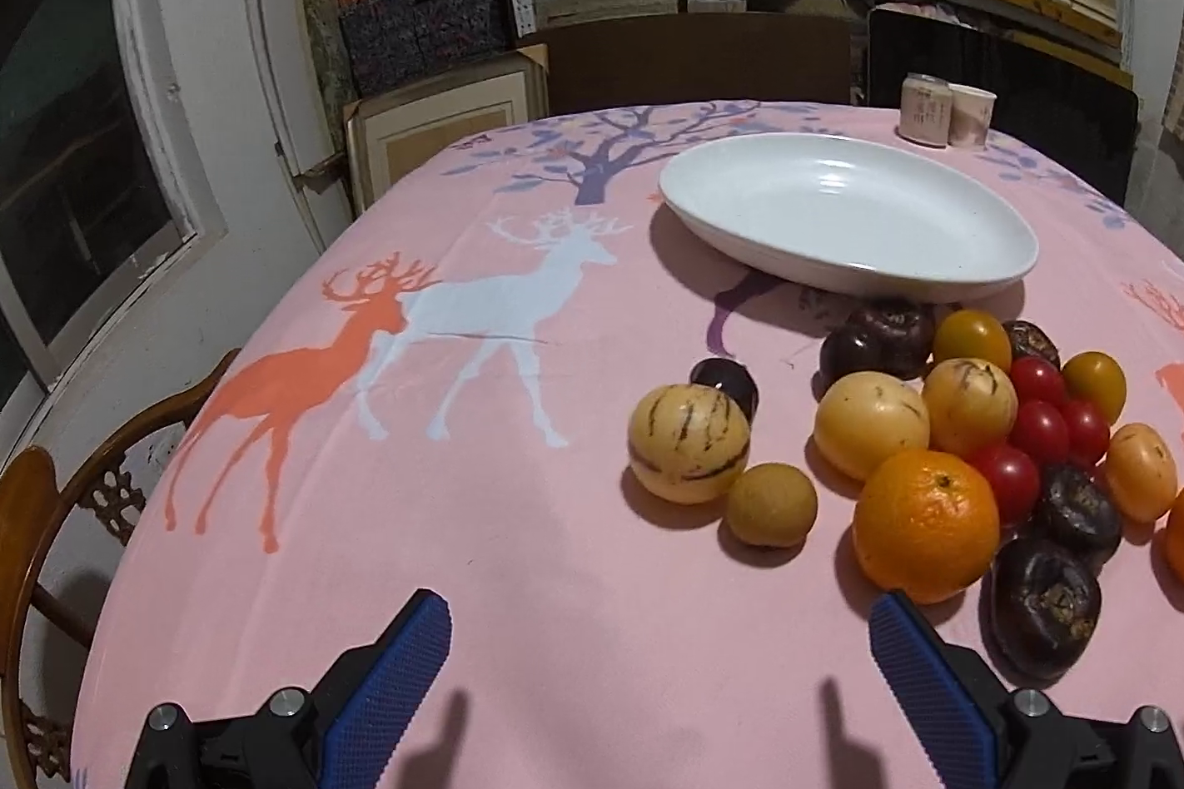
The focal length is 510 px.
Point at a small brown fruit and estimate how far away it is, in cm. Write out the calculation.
Pixel: (770, 505)
Opposite edges: (727, 500), (817, 511)
Span in pixels = √((817 − 727)² + (511 − 500)²) = 91 px
True span ≈ 2.9 cm
Depth = focal length × true span ÷ span in pixels = 510 × 2.9 ÷ 91 = 16.3 cm
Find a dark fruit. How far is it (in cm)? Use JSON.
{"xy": [1046, 602], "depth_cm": 11.8}
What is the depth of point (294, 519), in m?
0.174
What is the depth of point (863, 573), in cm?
15.4
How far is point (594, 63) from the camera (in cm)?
108.1
